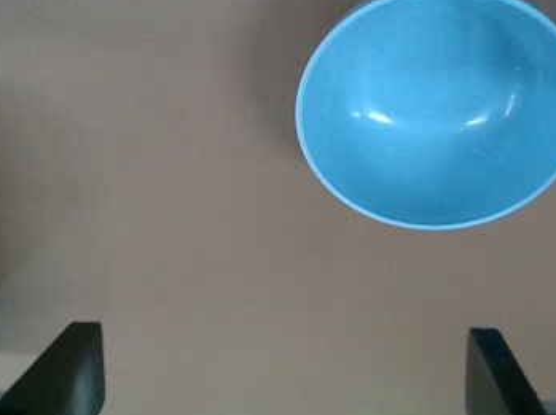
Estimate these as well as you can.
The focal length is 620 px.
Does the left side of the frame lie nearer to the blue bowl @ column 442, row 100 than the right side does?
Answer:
no
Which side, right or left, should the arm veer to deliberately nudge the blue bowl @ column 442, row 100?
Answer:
right
